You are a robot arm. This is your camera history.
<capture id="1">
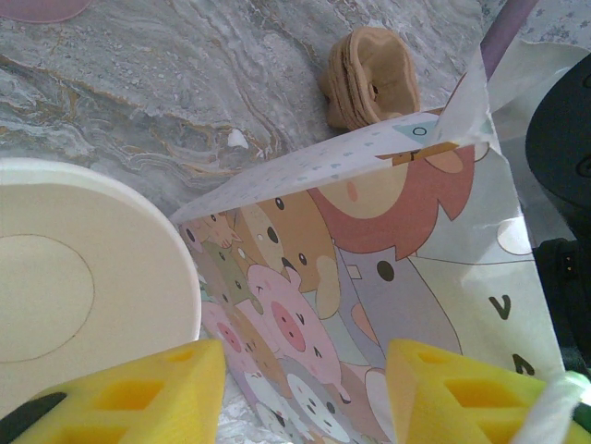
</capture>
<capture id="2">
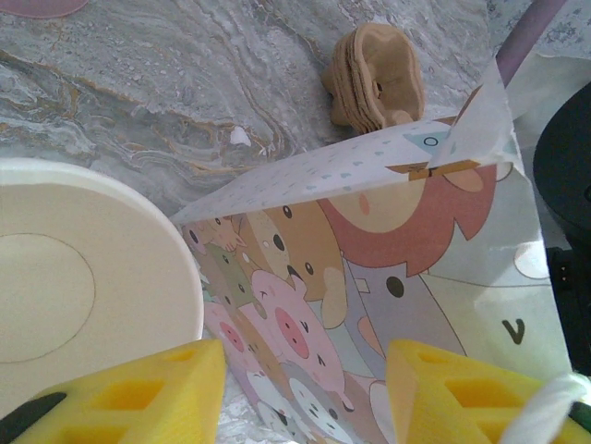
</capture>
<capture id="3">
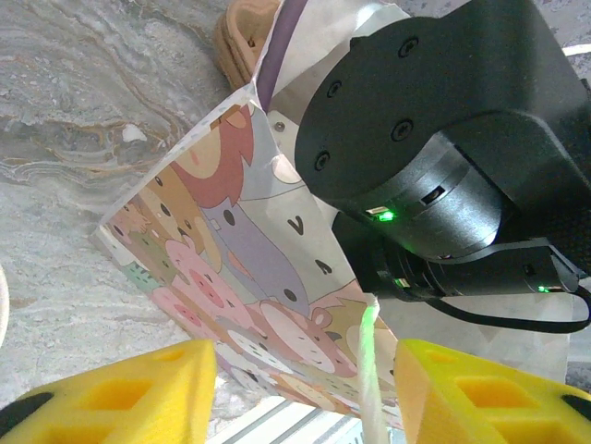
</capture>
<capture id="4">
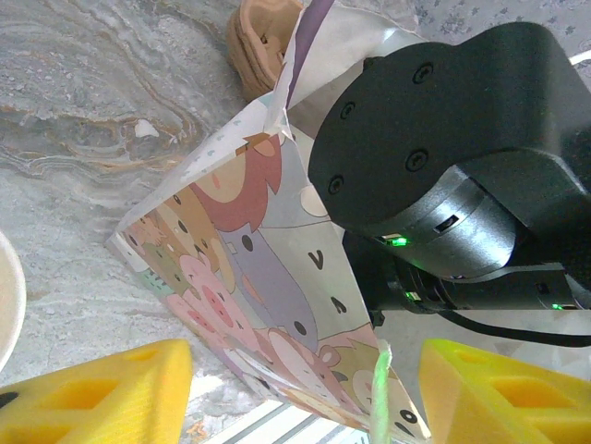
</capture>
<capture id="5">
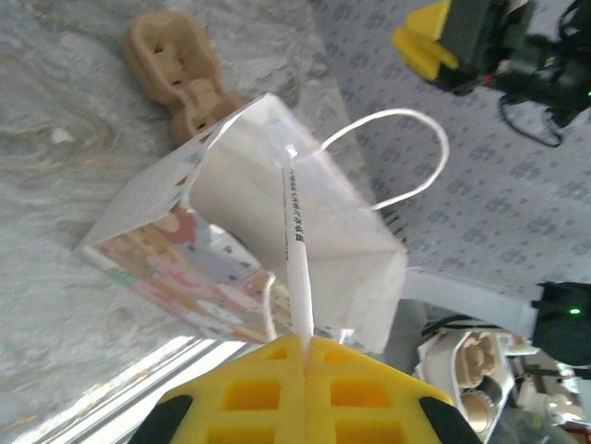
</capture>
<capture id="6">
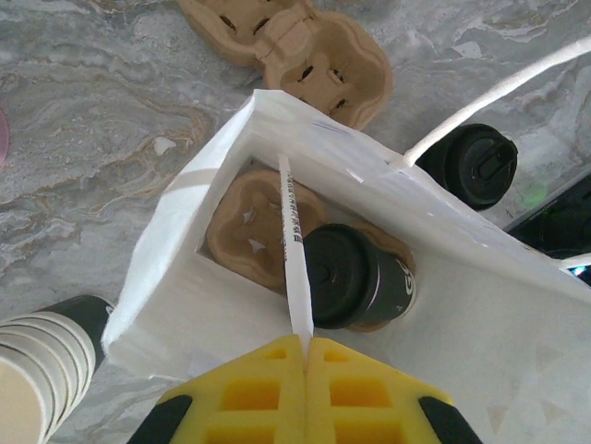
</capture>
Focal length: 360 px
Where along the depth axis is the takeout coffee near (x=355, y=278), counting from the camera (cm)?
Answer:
27.9 cm
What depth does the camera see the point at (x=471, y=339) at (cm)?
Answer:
25.9 cm
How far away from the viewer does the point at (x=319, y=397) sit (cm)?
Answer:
6.3 cm
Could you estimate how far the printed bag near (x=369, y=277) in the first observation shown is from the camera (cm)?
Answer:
12.6 cm
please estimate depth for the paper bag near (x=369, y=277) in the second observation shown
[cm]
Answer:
11.7 cm
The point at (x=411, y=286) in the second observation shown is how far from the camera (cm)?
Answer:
10.2 cm
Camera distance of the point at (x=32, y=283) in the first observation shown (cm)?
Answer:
17.7 cm
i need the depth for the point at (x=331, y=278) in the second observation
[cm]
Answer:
13.5 cm
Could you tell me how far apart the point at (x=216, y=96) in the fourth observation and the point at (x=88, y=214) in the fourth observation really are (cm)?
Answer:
18.2 cm
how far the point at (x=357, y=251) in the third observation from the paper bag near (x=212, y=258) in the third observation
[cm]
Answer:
7.3 cm
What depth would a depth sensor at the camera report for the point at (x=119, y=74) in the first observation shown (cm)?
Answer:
27.8 cm
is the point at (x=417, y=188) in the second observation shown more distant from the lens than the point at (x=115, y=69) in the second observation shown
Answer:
no
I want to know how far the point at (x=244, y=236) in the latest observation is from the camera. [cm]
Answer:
38.3 cm
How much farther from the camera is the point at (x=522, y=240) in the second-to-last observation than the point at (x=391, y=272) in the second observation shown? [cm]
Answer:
64.2 cm
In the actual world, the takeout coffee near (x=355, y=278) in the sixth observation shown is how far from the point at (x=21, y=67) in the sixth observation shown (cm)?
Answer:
38.5 cm
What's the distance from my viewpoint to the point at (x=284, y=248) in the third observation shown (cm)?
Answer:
13.6 cm
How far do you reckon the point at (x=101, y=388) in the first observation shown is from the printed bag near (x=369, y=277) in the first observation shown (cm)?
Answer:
8.6 cm
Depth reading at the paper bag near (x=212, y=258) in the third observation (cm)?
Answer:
18.2 cm
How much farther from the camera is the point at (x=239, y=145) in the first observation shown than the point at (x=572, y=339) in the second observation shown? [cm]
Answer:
21.1 cm
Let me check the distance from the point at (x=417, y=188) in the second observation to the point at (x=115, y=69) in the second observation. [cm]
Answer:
27.2 cm
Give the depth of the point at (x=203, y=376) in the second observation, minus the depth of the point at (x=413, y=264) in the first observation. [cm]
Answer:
-3.3 cm
